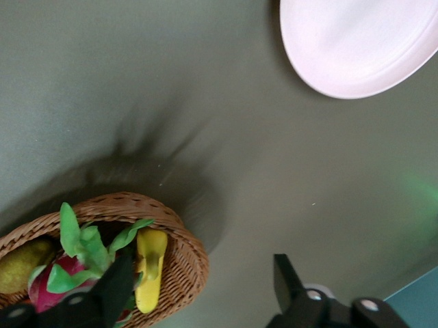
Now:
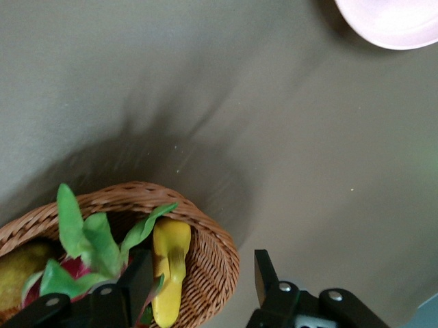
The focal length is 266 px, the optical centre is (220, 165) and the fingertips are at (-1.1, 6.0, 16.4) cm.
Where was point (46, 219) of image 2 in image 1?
[50, 224]
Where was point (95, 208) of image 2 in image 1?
[89, 218]
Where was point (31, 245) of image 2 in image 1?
[35, 242]
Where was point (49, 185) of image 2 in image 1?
[52, 192]
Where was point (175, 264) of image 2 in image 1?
[150, 266]
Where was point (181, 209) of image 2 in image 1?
[159, 221]
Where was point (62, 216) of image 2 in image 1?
[63, 226]
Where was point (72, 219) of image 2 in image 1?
[70, 228]
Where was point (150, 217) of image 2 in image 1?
[133, 228]
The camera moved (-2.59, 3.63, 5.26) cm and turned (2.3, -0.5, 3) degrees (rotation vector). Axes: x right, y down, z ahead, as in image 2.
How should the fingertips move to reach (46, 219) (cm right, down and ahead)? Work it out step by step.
In image 1: (50, 224)
Lens distortion: small
Without the rotation = (50, 224) rotated by (-2.3, 0.5, -3) degrees = (55, 244)
Parallax in y = 244 - 219 = 25 px
Pixels from centre = 244 - 165 = 79 px
Depth = (focal length * move down - pixels from centre * move ahead) / parallax = (266 * 3.63 - 79 * 5.26) / 25 = (965.58 - 415.54) / 25 = 550.04 / 25 = 22.0 cm
Right of the camera ≈ -14.6 cm
Down from the camera ≈ 4.5 cm
Offset = (right, down, depth) - fingertips = (-14.6, 4.5, 22.0) - (-1.1, 6.0, 16.4) = (-13.5, -1.5, 5.6) cm
Between the fingers? no
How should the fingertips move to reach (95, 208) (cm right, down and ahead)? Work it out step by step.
In image 1: (89, 218)
Lens distortion: small
Without the rotation = (89, 218) rotated by (-2.3, 0.5, -3) degrees = (94, 236)
Parallax in y = 236 - 208 = 28 px
Pixels from centre = 236 - 165 = 71 px
Depth = (focal length * move down - pixels from centre * move ahead) / parallax = (266 * 3.63 - 71 * 5.26) / 28 = (965.58 - 373.46) / 28 = 592.12 / 28 = 21.1 cm
Right of the camera ≈ -10.1 cm
Down from the camera ≈ 3.5 cm
Offset = (right, down, depth) - fingertips = (-10.1, 3.5, 21.1) - (-1.1, 6.0, 16.4) = (-9.0, -2.5, 4.7) cm
Between the fingers? no
